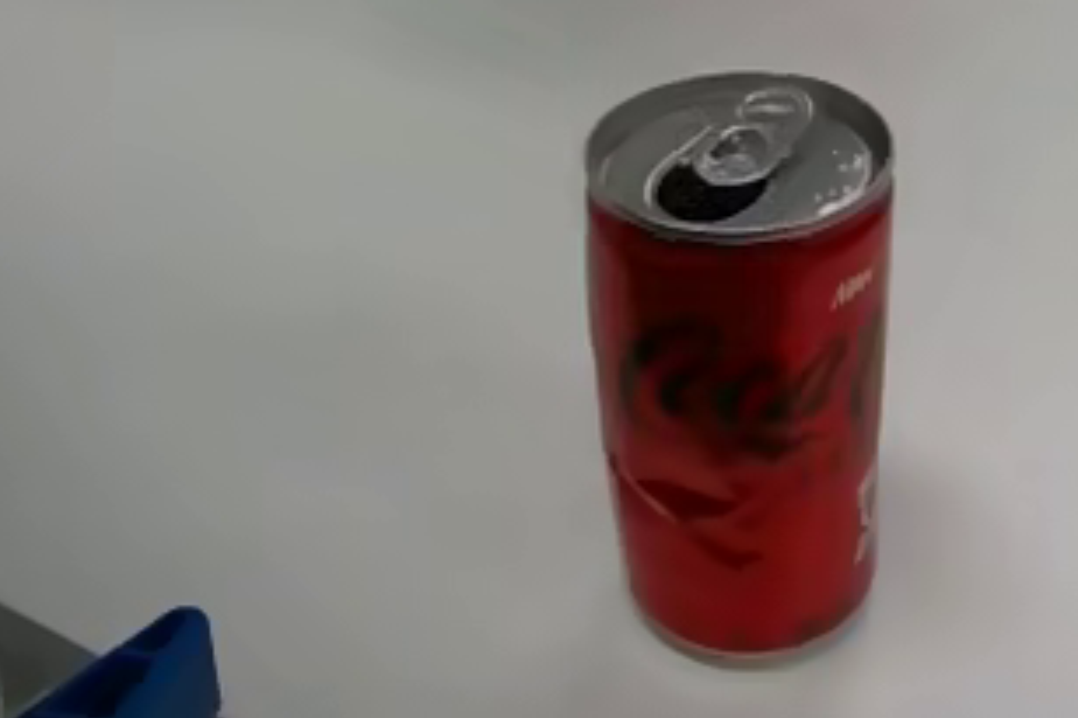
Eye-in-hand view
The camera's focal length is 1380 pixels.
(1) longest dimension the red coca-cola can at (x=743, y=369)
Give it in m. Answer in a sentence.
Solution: The maximum extent of the red coca-cola can at (x=743, y=369) is roughly 0.112 metres.
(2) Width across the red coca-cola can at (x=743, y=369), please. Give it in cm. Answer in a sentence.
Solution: From the image, the width of the red coca-cola can at (x=743, y=369) is estimated at 5.0 centimetres.
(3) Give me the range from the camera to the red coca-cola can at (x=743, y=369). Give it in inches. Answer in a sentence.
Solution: The red coca-cola can at (x=743, y=369) is at a depth of 8.8 inches.
